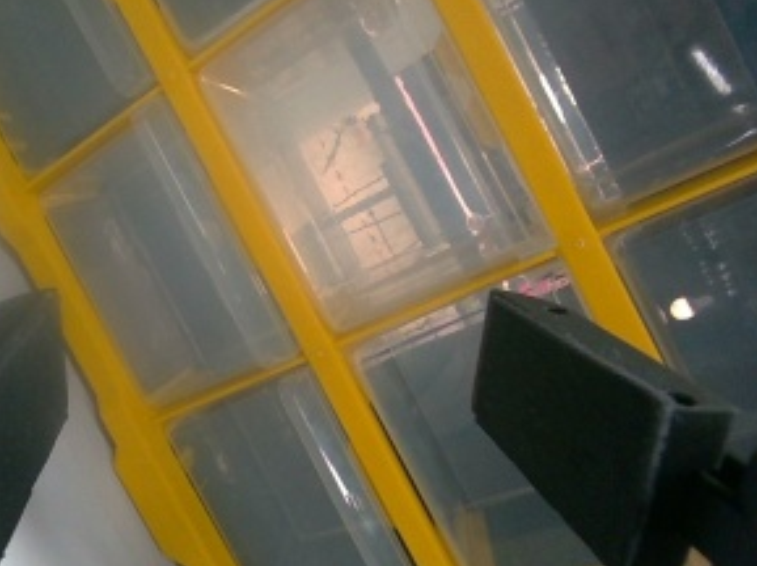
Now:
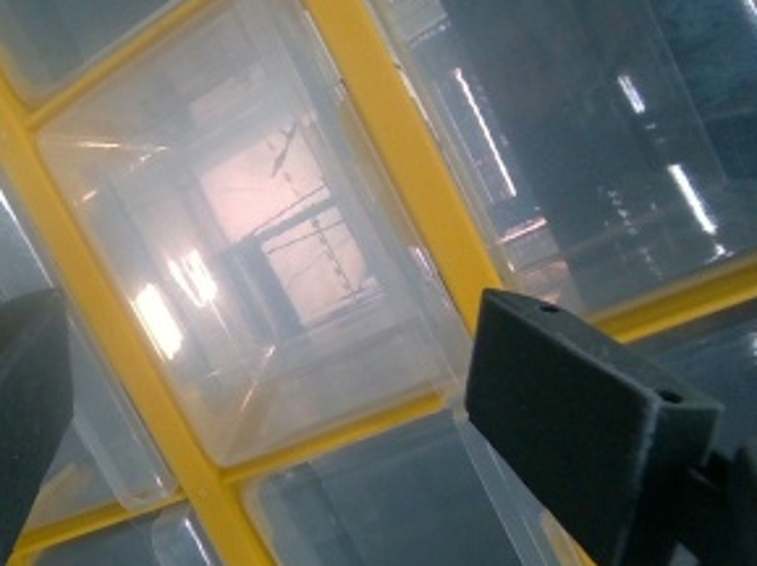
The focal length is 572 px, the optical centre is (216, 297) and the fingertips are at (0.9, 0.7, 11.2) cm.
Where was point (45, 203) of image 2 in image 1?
[204, 131]
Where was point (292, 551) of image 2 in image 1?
[390, 407]
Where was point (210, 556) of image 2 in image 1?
[329, 410]
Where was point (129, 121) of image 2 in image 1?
[250, 76]
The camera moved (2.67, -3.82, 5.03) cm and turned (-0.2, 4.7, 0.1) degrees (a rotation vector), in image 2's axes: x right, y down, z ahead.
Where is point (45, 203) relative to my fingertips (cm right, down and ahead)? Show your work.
Match in image 1: (204, 131)
Lens distortion: small
Without the rotation = (204, 131) rotated by (0.2, -4.7, -0.1) degrees = (157, 128)
Parallax in x = 157 - 45 = 112 px
Pixels from centre = 157 - 216 = -59 px
Depth = (focal length * move right - pixels from centre * move ahead) / parallax = (572 * 2.67 - (-59) * 5.03) / 112 = (1527.24 - (-296.77)) / 112 = 1824.01 / 112 = 16.3 cm
Right of the camera = (x - centre x) * depth / focal length = (45 - 216) * 16.3 / 572 = -4.9 cm
Down from the camera = (y - centre y) * depth / focal length = (203 - 297) * 16.3 / 572 = -2.7 cm
From the fingertips = (right, down, depth) - fingertips = (-4.9, -2.7, 16.3) - (0.9, 0.7, 11.2) = (-5.8, -3.4, 5.1) cm
Would closing now pinch that exact spot? no
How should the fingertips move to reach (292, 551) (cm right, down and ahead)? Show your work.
Match in image 1: (390, 407)
Lens distortion: small
Without the rotation = (390, 407) rotated by (0.2, -4.7, -0.1) degrees = (340, 402)
Parallax in y = 402 - 551 = -149 px
Pixels from centre = 402 - 297 = 105 px
Depth = (focal length * move down - pixels from centre * move ahead) / parallax = (572 * (-3.82) - 105 * 5.03) / (-149) = (-2185.04 - 528.15) / (-149) = -2713.19 / (-149) = 18.2 cm
Right of the camera = (x - centre x) * depth / focal length = (292 - 216) * 18.2 / 572 = 2.4 cm
Down from the camera = (y - centre y) * depth / focal length = (551 - 297) * 18.2 / 572 = 8.1 cm
From the fingertips = (right, down, depth) - fingertips = (2.4, 8.1, 18.2) - (0.9, 0.7, 11.2) = (1.5, 7.4, 7.0) cm
Would closing now pinch that exact spot? no
